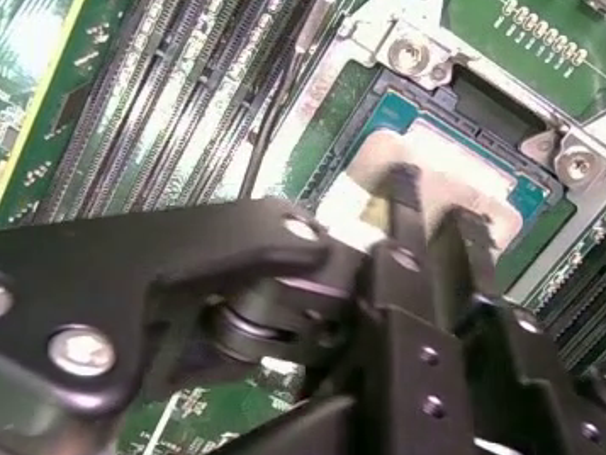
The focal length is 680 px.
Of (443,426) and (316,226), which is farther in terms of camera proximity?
(316,226)

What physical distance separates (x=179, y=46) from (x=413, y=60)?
0.049 metres

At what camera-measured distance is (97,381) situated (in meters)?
0.067

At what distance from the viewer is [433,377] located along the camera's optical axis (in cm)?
8.4

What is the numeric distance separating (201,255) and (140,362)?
24 mm

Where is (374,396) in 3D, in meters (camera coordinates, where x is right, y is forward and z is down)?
(0.009, 0.081, 0.021)

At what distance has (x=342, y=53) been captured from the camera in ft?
0.484

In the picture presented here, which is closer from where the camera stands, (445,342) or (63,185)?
(445,342)

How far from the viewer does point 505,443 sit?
9.5cm

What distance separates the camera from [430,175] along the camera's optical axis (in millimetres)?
152

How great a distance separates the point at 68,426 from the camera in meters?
0.065

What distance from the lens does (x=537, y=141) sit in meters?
0.151

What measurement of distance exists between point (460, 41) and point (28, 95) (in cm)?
9.6

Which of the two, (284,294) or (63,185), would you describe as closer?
(284,294)

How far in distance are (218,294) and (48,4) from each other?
86 mm

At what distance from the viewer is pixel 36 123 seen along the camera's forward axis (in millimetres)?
128

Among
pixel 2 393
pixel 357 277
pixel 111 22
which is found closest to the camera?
pixel 2 393

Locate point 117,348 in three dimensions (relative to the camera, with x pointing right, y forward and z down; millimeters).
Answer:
(-19, 72, 13)

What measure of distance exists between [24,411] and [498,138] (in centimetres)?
11.8

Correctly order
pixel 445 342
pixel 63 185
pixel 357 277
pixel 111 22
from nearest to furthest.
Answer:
1. pixel 445 342
2. pixel 357 277
3. pixel 111 22
4. pixel 63 185

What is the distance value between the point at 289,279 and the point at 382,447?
40 millimetres

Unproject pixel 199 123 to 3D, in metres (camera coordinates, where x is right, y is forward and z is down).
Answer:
(-0.023, 0.155, -0.023)

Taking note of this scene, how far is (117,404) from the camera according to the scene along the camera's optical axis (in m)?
0.067
